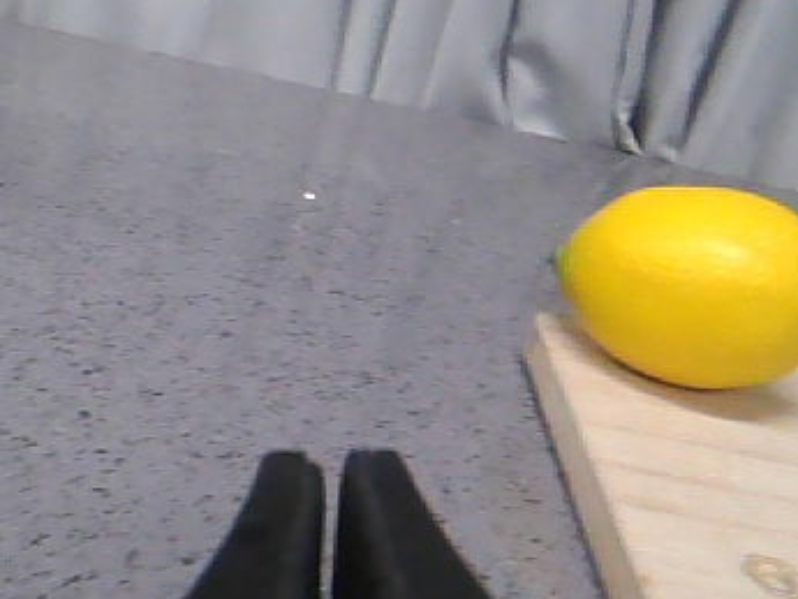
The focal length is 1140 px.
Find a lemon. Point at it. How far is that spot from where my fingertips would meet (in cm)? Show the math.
Where the fingertips would meet: pixel (330, 531), depth ≈ 11.6 cm
Lemon: pixel (706, 287), depth ≈ 34.5 cm
Ahead = object depth - fingertip depth = 34.5 - 11.6 = 22.9 cm
Right of the fingertips ≈ 11.3 cm
Down from the fingertips ≈ -0.9 cm
Total distance = √(ahead² + right² + down²) = √(22.9² + 11.3² + (-0.9)²) = 25.6 cm
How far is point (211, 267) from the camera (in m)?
0.43
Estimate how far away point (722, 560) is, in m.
0.29
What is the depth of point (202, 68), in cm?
68.9
